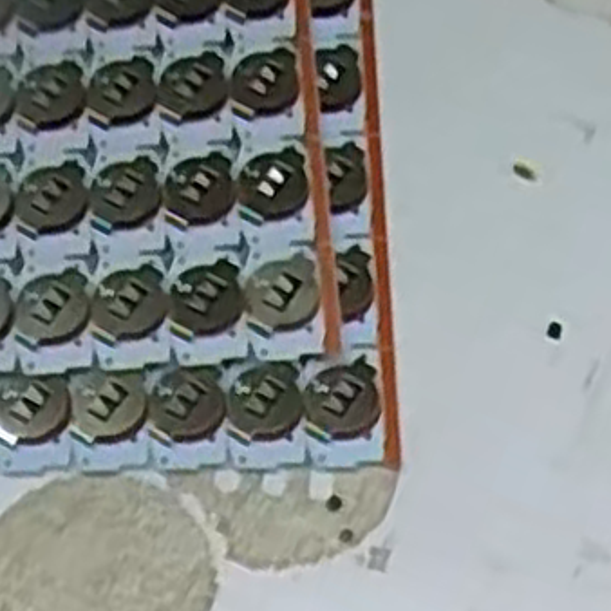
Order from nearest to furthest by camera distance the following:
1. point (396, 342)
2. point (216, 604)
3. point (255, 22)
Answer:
point (216, 604) → point (396, 342) → point (255, 22)

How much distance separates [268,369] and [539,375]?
6.5cm

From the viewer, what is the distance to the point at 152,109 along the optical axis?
32.5 cm

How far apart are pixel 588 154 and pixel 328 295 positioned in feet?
0.272

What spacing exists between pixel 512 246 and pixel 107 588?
131mm

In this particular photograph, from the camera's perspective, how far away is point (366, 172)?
1.066 feet

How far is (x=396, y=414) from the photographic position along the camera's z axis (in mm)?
296

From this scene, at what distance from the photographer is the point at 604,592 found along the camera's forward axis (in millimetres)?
282

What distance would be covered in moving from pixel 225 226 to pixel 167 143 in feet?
0.094

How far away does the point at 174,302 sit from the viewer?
29.6 cm

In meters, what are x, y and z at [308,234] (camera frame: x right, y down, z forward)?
(0.001, -0.017, 0.312)

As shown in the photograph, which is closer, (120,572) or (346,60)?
(120,572)

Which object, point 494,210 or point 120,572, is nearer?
point 120,572

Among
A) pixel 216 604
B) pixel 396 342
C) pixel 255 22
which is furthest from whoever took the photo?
pixel 255 22

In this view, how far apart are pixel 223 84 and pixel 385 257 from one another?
0.203ft

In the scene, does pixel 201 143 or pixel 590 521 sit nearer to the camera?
pixel 590 521

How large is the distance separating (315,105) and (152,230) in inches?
2.18

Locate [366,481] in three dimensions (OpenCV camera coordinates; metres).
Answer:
(0.014, 0.041, 0.291)

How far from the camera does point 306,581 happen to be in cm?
28.0

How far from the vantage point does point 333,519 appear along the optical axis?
0.286 m

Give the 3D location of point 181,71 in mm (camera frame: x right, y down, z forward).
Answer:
(-32, -60, 328)

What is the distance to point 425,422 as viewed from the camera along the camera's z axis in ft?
0.976

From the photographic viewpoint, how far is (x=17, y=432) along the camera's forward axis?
0.942ft
